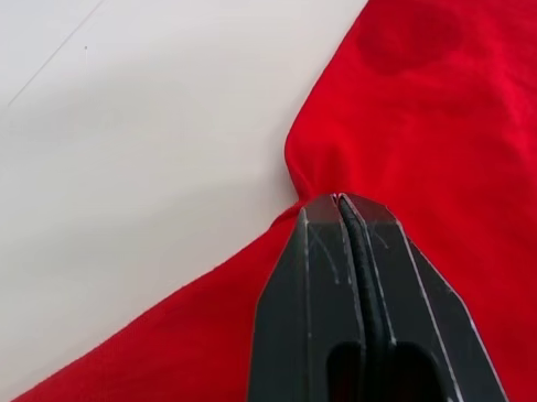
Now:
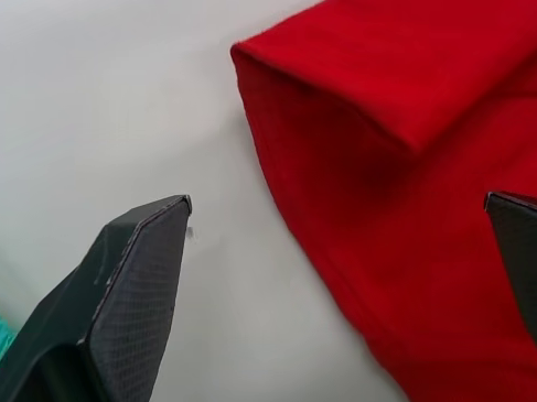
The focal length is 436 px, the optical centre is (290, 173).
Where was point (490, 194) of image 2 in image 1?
on the gripper
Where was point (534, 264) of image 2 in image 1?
on the gripper
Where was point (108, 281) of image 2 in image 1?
on the gripper
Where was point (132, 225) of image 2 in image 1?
on the gripper
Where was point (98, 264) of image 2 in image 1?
on the gripper
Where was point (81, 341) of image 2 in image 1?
on the gripper
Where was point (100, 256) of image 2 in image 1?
on the gripper
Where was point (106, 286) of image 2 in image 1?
on the gripper
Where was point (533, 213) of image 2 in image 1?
on the gripper
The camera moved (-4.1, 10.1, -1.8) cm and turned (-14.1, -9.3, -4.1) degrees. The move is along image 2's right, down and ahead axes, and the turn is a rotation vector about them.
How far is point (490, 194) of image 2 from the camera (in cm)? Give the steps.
Same point in image 1: it moves with the camera, so can't triangulate
Depth by eye: about 9.8 cm
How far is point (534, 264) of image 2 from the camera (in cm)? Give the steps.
Same point in image 1: it moves with the camera, so can't triangulate
Depth by eye: about 8.0 cm
